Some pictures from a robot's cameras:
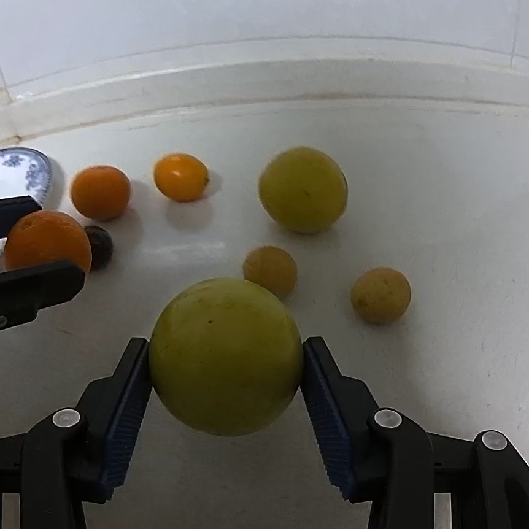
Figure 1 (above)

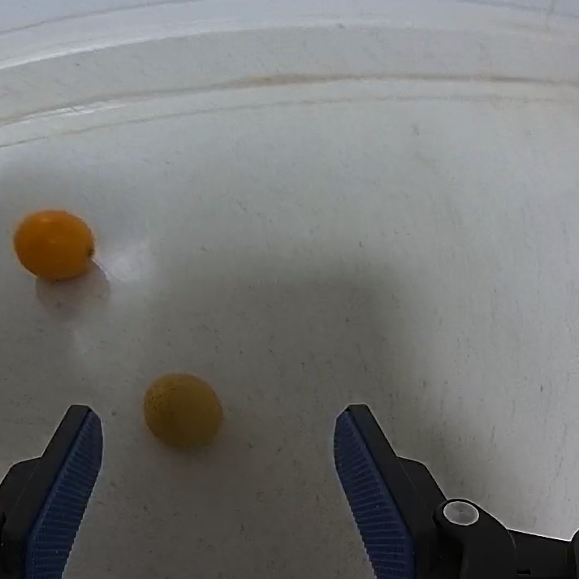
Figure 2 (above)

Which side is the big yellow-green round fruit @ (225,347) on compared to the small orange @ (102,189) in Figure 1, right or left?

right

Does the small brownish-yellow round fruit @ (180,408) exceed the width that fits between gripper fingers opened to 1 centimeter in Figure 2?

Yes.

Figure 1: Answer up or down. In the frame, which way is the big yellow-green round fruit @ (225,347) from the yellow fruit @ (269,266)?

down

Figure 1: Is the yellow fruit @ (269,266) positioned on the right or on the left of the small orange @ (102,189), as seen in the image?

right

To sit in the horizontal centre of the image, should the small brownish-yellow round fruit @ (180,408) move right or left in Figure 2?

right

